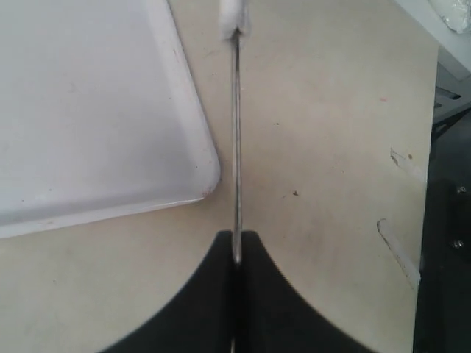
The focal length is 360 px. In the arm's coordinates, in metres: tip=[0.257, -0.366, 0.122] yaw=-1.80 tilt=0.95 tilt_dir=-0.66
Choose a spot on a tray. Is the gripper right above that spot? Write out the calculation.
Tray: pixel (199, 140)
Where the gripper would land: (129, 298)
Error right in the image ≈ 0.040 m
Error up in the image ≈ 0.120 m
Image right, in the arm's axes = (cos(yaw), sin(yaw)) = (cos(-1.80), sin(-1.80)) = (-0.227, -0.974)
Image up, in the arm's axes = (-sin(yaw), cos(yaw)) = (0.974, -0.227)
Move = error right * image right + error up * image up = 0.040 * (-0.227, -0.974) + 0.120 * (0.974, -0.227) = (0.108, -0.066) m
Goal = tip + move = (0.257, -0.366) + (0.108, -0.066) = (0.365, -0.432) m
Length of the move = sqrt(0.108^2 + (-0.066)^2) = 0.127 m
Lined up (within 0.02 m)? 0.127 >= 0.02, so no
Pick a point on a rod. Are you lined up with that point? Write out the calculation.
Rod: pixel (236, 147)
Where the gripper would land: (129, 298)
Error right in the image ≈ 0.076 m
Error up in the image ≈ 0.124 m
Image right, in the arm's axes = (cos(yaw), sin(yaw)) = (cos(-1.80), sin(-1.80)) = (-0.227, -0.974)
Image up, in the arm's axes = (-sin(yaw), cos(yaw)) = (0.974, -0.227)
Move = error right * image right + error up * image up = 0.076 * (-0.227, -0.974) + 0.124 * (0.974, -0.227) = (0.104, -0.102) m
Goal = tip + move = (0.257, -0.366) + (0.104, -0.102) = (0.361, -0.468) m
Length of the move = sqrt(0.104^2 + (-0.102)^2) = 0.146 m
Lined up (within 0.02 m)? 0.146 >= 0.02, so no
